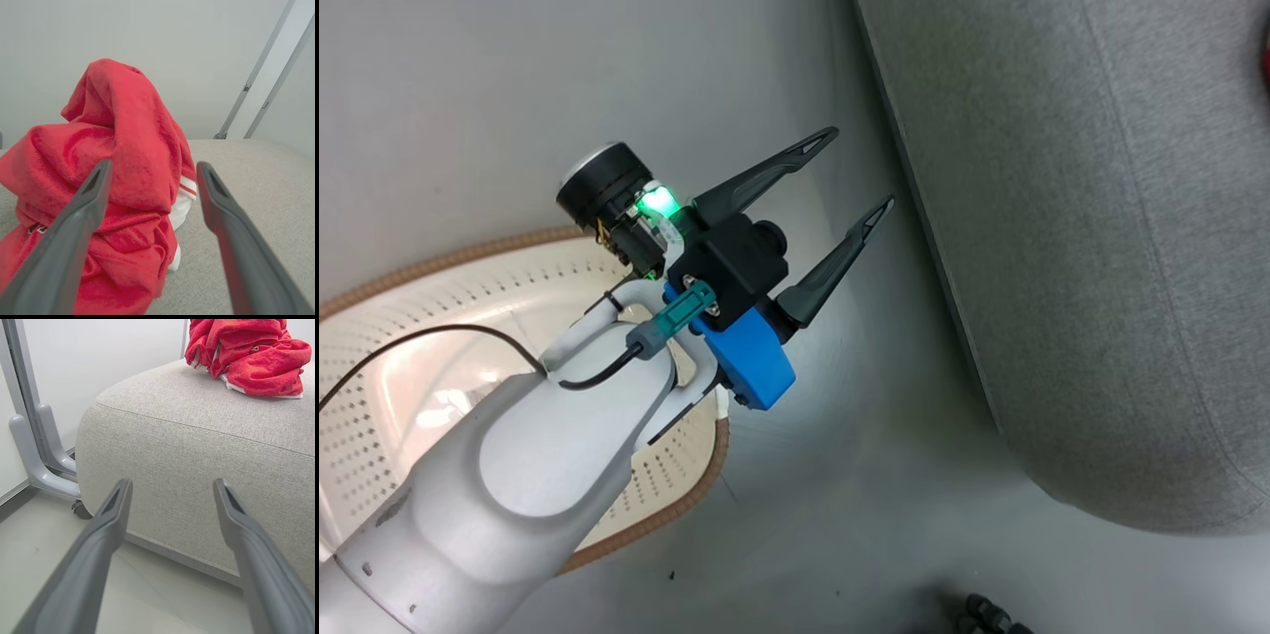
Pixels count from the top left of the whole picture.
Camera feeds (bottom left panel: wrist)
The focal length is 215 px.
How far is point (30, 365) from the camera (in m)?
0.47
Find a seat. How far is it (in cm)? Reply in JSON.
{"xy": [250, 472], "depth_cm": 25.2}
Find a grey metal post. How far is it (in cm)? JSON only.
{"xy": [30, 427], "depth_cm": 51.1}
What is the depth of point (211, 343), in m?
0.32
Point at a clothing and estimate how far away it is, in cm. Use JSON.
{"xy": [250, 358], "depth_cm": 29.1}
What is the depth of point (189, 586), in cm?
43.5
